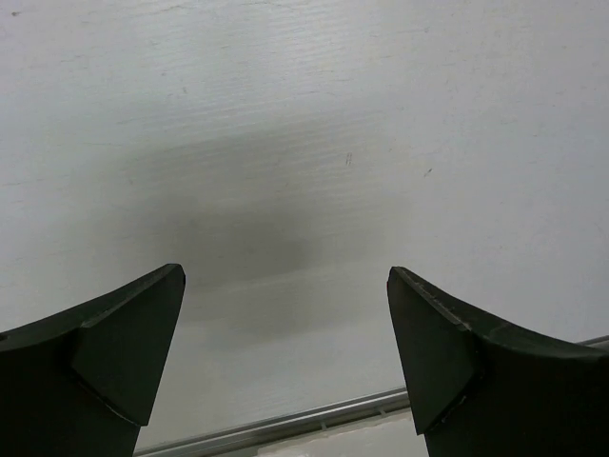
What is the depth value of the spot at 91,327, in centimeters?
8.5 cm
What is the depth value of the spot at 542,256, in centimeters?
27.5 cm
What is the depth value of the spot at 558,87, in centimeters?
21.8 cm
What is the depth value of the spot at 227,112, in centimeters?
18.8 cm
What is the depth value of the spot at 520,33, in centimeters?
20.0 cm
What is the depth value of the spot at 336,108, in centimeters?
19.8 cm
